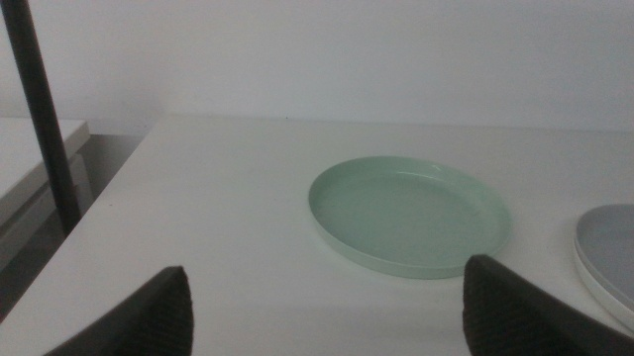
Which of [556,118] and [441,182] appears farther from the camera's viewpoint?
[556,118]

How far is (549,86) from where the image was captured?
606 mm

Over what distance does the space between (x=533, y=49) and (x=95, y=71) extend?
570 mm

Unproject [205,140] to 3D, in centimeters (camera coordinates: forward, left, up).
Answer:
(56.5, 14.0, 4.7)

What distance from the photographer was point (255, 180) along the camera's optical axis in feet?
1.56

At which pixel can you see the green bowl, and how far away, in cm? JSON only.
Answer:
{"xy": [407, 213], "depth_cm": 42.9}

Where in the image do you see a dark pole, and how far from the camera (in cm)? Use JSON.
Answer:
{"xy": [41, 109], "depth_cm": 36.8}

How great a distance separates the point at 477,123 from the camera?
24.89 inches

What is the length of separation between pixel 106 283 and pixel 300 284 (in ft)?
0.47

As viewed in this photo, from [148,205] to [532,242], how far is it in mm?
353

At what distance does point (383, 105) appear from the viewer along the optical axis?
617 mm

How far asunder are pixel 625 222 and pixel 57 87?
2.248ft

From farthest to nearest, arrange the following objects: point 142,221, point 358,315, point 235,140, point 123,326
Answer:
point 235,140
point 142,221
point 358,315
point 123,326

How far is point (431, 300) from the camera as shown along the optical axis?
1.096ft

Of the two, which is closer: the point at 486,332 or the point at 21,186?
the point at 486,332

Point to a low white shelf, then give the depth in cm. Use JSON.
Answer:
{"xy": [30, 168], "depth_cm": 48.2}

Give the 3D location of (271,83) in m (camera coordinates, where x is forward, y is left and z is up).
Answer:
(0.600, 0.060, 0.127)

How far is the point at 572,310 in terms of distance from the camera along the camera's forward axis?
0.290 feet

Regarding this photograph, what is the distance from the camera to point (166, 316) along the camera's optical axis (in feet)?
0.33

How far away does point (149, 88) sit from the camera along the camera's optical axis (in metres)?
0.60
